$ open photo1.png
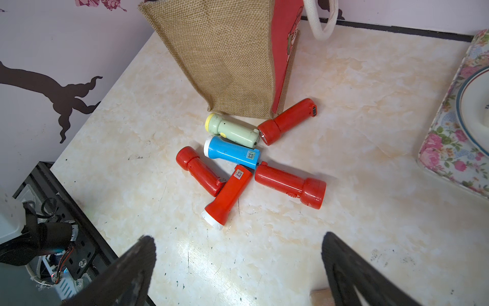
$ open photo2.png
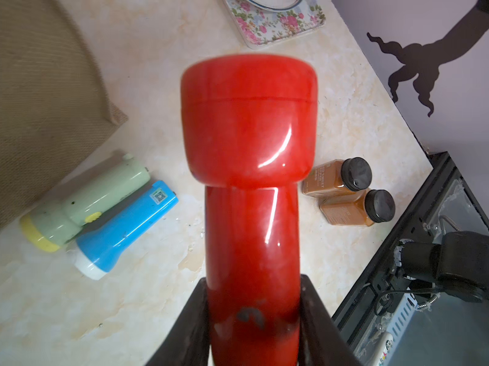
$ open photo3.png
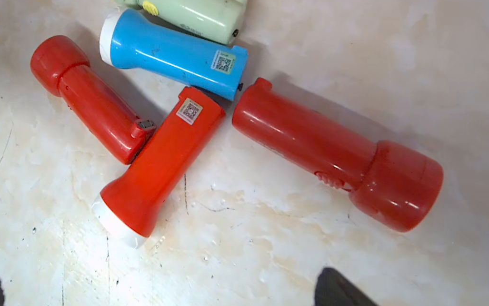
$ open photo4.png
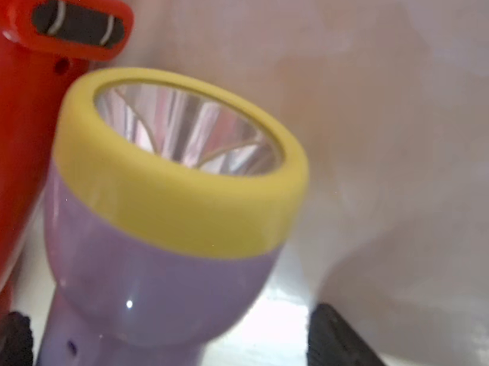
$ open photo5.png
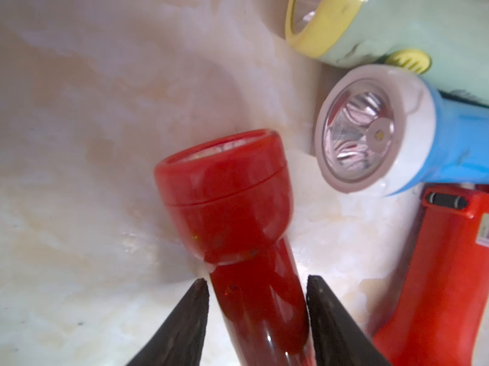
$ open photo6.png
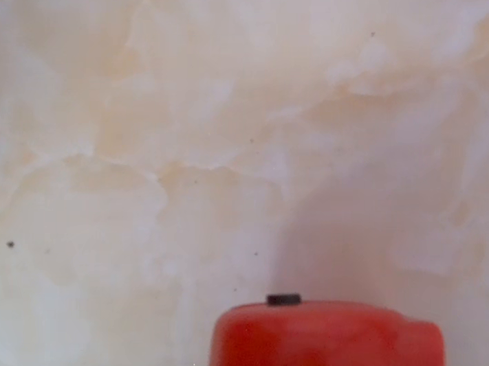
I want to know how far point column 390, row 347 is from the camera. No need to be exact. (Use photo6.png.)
About 66 mm.
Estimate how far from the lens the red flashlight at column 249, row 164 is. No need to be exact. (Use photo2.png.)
52 mm.
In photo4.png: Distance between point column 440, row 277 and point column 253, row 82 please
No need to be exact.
It's about 56 mm.
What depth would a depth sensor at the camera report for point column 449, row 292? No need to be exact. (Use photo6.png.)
The depth is 89 mm.
